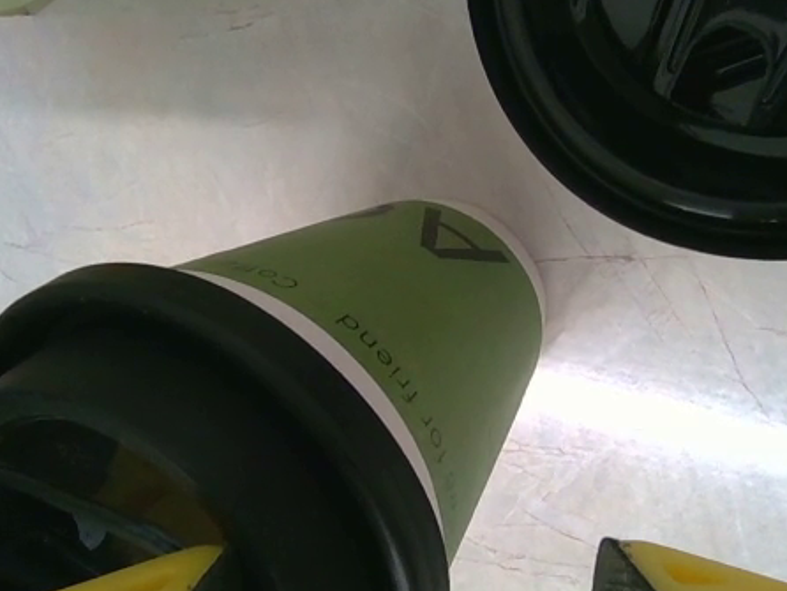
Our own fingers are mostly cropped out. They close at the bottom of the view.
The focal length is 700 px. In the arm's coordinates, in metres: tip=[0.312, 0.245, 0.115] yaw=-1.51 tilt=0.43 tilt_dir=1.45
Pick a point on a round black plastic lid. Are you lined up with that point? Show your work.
Round black plastic lid: at (740, 67)
Going straight down, the gripper lands at: (419, 577)
Offset right in the picture ≈ 0.029 m
Offset up in the picture ≈ 0.062 m
Picture right, in the arm's axes = (cos(yaw), sin(yaw)) = (cos(-1.51), sin(-1.51)) = (0.061, -0.998)
Picture up, in the arm's axes = (-sin(yaw), cos(yaw)) = (0.998, 0.061)
Move = offset right × picture right + offset up × picture up = 0.029 × (0.061, -0.998) + 0.062 × (0.998, 0.061) = (0.064, -0.025) m
Target = tip + move = (0.312, 0.245) + (0.064, -0.025) = (0.376, 0.220) m
Length of the move = √(0.064² + (-0.025)²) = 0.069 m
Lined up (within 0.02 m)? 0.069 ≥ 0.02, so no
